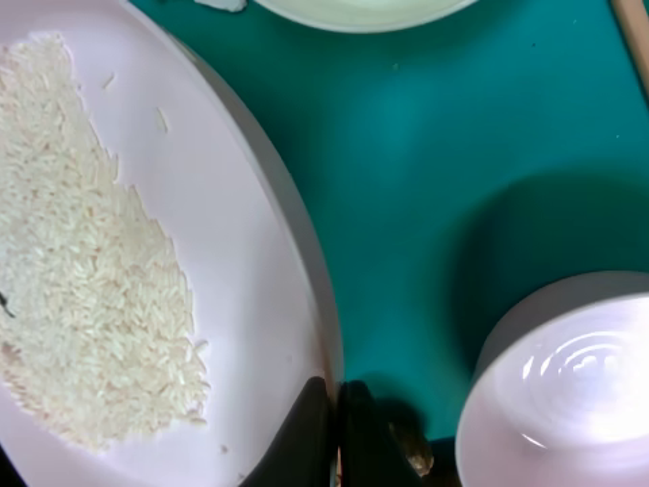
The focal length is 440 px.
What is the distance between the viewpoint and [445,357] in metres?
0.196

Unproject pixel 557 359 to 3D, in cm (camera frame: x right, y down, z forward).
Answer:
(9.8, 4.8, 18.0)

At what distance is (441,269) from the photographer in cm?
18.3

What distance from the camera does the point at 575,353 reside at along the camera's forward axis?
17.7 cm

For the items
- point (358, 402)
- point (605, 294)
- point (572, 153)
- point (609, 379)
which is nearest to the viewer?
point (358, 402)

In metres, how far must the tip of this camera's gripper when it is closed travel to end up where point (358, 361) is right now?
0.115

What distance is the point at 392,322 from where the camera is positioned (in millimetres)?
196

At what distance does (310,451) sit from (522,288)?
142mm

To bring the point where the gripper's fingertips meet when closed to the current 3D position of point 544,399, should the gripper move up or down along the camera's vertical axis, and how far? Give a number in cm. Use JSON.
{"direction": "down", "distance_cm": 3.5}

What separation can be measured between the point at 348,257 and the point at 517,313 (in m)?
0.072

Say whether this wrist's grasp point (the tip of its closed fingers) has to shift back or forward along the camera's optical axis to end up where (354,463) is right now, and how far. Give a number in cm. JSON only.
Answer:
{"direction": "back", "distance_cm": 3.5}

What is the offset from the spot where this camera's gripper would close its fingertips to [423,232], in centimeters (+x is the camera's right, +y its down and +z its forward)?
(3.9, -3.9, 8.5)

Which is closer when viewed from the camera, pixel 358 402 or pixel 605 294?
pixel 358 402

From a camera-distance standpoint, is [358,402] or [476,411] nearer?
[358,402]

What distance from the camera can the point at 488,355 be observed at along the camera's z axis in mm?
161

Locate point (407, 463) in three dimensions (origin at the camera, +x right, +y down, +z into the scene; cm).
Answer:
(1.2, 3.1, 6.0)

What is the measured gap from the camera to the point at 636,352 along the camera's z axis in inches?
6.74

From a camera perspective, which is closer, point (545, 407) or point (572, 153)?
point (572, 153)

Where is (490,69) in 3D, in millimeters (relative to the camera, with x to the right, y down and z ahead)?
(60, -62, 156)

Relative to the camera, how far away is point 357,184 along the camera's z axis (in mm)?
181

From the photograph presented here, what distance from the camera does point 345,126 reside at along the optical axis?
17.5cm

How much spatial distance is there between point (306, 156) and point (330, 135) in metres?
0.013

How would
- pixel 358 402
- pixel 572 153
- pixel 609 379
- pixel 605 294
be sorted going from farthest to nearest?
pixel 609 379 → pixel 572 153 → pixel 605 294 → pixel 358 402

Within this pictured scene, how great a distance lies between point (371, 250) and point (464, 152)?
2.17 inches

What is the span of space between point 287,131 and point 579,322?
0.140 metres

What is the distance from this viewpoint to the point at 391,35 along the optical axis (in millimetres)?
160

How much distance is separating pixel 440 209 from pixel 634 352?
97 mm
